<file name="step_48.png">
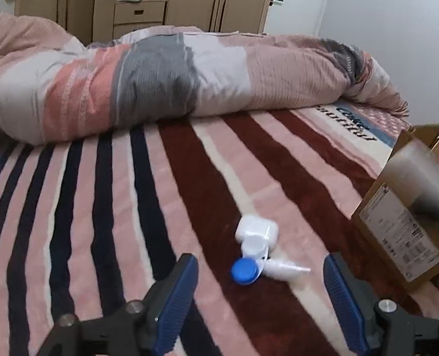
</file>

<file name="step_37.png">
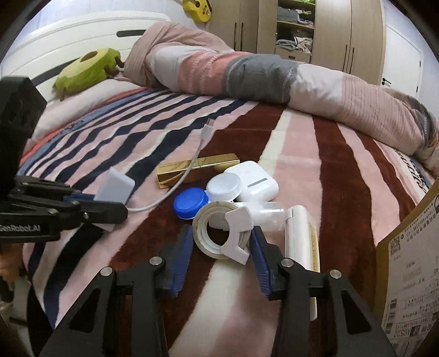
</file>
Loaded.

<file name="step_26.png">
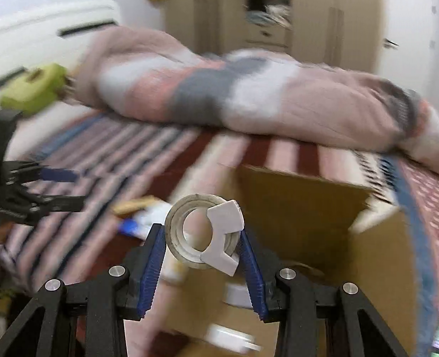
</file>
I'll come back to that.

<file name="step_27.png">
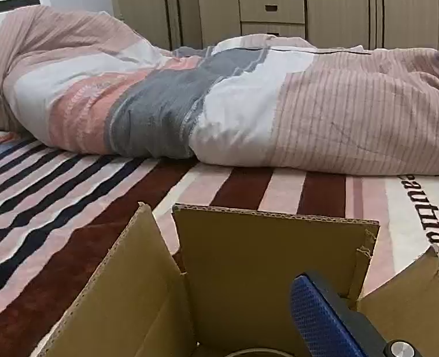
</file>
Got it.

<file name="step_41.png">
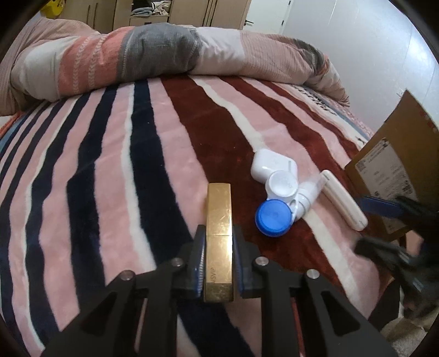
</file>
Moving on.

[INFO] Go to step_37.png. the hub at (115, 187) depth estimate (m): 0.125
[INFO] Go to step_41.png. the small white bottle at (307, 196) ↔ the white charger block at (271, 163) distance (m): 0.050
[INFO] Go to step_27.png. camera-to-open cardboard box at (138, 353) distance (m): 0.210
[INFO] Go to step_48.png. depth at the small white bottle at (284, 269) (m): 0.266
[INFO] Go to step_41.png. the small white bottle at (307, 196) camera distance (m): 0.146
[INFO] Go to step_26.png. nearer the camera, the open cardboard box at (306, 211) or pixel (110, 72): open cardboard box at (306, 211)
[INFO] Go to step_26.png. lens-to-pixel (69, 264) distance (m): 0.292
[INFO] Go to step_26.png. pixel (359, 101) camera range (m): 0.521
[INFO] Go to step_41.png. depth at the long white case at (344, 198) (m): 0.145
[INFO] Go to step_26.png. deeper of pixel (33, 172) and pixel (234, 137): pixel (234, 137)
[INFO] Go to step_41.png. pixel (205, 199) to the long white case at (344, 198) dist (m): 0.146
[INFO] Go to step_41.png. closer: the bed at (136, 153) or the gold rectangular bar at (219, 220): gold rectangular bar
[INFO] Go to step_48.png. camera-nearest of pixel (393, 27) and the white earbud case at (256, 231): white earbud case at (256, 231)
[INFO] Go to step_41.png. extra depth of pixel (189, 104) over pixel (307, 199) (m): 0.098
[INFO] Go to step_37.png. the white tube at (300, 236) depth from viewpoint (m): 0.097
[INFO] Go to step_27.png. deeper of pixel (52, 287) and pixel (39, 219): pixel (39, 219)
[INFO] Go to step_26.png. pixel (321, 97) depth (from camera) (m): 0.550
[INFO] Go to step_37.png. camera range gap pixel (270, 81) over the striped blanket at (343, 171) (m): 0.172
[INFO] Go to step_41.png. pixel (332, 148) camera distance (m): 0.245
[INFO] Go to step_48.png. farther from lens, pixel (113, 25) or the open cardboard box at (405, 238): pixel (113, 25)
